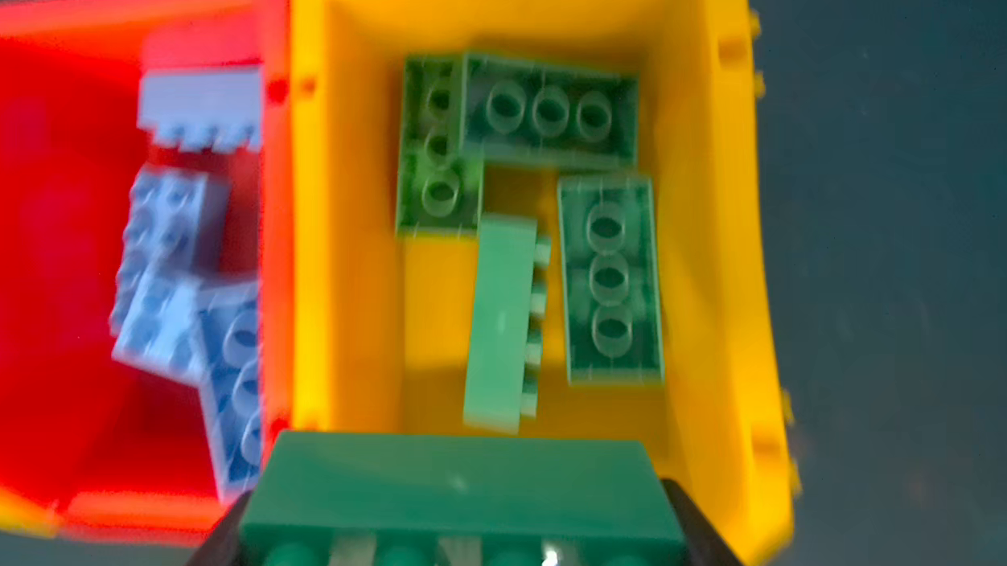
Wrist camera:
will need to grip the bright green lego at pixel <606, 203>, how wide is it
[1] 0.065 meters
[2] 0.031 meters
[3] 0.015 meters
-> [2] 0.031 meters
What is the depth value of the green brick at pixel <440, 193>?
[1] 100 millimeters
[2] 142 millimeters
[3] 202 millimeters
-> [3] 202 millimeters
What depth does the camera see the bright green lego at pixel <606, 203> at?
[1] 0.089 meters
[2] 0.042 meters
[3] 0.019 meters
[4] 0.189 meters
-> [4] 0.189 meters
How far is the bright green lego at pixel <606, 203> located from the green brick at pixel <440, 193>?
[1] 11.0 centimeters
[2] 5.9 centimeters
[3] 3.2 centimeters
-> [2] 5.9 centimeters
